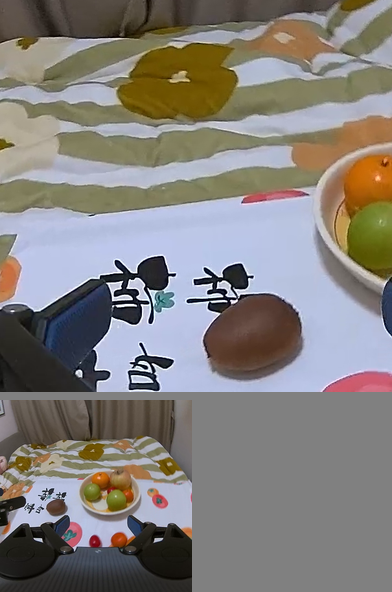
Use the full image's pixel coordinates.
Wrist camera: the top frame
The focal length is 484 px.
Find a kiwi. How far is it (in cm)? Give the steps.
Position in the image: (251, 334)
Endpoints: (205, 349), (301, 322)
Apparent size = √((301 - 205)² + (349 - 322)²) = 100 px
True size ≈ 6.5 cm
Distance from the camera = focal length × true size / apparent size = 484 × 6.5 / 100 = 31.5 cm
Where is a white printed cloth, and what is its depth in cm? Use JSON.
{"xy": [267, 244], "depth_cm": 40.3}
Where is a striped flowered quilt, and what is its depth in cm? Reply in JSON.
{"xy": [137, 128], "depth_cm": 90.5}
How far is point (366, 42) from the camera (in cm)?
115.7
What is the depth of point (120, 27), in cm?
122.0
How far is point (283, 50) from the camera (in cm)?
112.1
